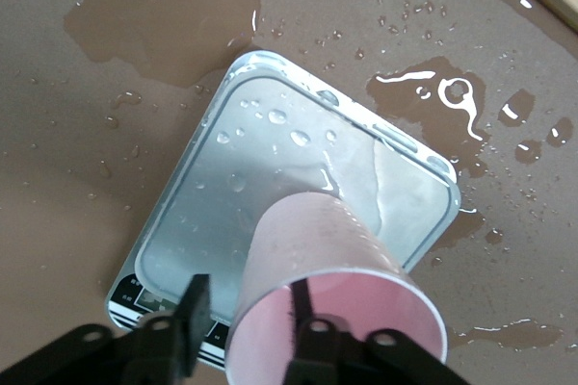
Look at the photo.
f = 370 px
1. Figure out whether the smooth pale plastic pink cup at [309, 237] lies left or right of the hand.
right
